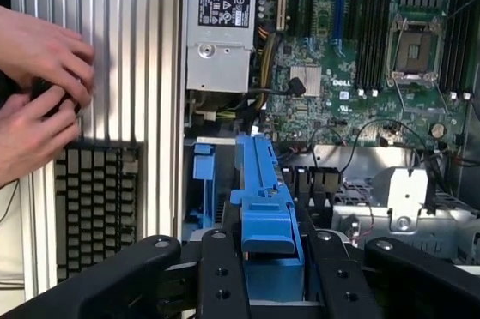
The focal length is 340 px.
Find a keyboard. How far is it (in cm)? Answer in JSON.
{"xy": [96, 207], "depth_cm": 50.6}
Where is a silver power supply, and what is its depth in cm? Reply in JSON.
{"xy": [216, 10], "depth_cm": 33.2}
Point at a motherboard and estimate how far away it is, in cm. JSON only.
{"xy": [367, 36], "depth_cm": 48.3}
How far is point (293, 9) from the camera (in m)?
0.474
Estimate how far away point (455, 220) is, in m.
0.441
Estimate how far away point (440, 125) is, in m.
0.502
